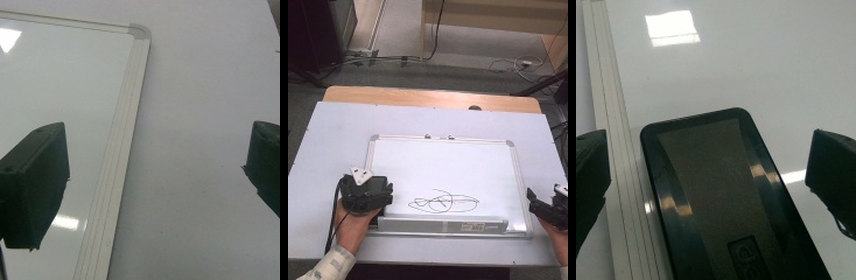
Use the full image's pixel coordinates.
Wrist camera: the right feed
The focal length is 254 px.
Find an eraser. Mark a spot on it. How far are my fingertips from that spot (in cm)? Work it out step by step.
Where the fingertips would meet: at (705, 154), depth: about 11.2 cm
Eraser: at (721, 193), depth: about 9.8 cm
Forward = object depth - fingertip depth = 9.8 - 11.2 = -1.4 cm
Right of the fingertips: about 0.5 cm
Down from the fingertips: about 1.4 cm
Straight-line distance = sqrt(forward^2 + right^2 + down^2) = sqrt((-1.4)^2 + 0.5^2 + 1.4^2) = 2.0 cm
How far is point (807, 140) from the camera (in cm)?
14.4
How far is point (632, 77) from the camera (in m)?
0.15
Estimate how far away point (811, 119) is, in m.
0.15
